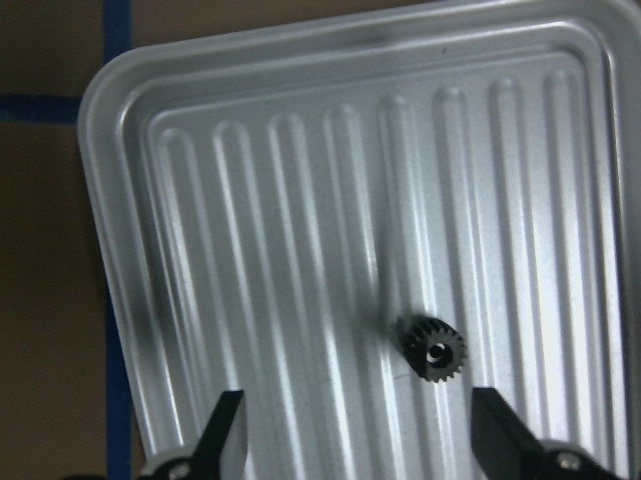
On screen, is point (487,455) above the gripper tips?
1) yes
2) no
2
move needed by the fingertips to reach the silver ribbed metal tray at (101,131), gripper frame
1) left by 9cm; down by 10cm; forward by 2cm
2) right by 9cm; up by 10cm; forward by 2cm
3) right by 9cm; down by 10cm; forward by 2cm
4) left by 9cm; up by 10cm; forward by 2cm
4
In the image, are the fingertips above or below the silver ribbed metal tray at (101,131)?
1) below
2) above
1
